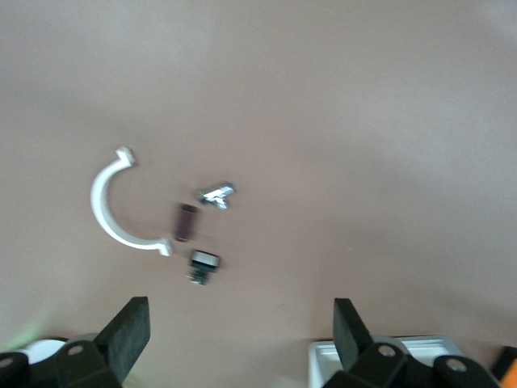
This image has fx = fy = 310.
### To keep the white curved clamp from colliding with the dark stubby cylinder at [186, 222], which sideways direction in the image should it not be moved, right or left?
right

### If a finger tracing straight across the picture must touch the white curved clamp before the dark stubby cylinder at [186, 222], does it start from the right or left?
left

